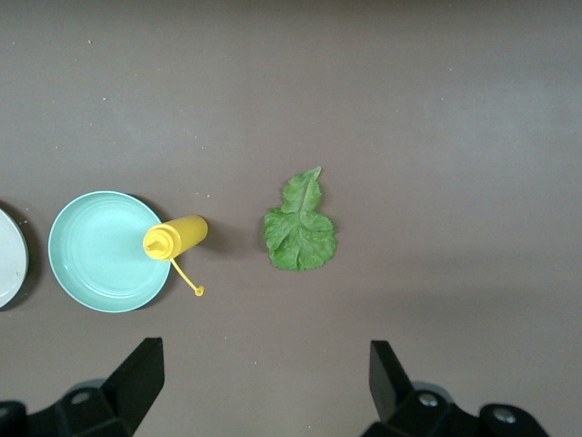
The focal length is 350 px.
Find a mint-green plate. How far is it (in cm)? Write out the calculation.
Location: (102, 266)
Opposite edges: (93, 192), (121, 311)
Size in the image = √((121 − 93)² + (311 − 192)²) = 122 px
Physical size ≈ 19.8 cm
Depth = focal length × physical size / size in the image = 350 × 19.8 / 122 = 56.8 cm
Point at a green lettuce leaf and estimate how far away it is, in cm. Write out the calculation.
Location: (300, 238)
Opposite edges: (287, 182), (307, 269)
Size in the image = √((307 − 287)² + (269 − 182)²) = 89 px
Physical size ≈ 14.5 cm
Depth = focal length × physical size / size in the image = 350 × 14.5 / 89 = 57.0 cm
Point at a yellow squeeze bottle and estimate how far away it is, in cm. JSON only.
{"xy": [166, 240], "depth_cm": 42.5}
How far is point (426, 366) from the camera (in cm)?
59.7
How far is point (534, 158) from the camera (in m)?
0.553
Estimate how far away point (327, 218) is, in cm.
55.7
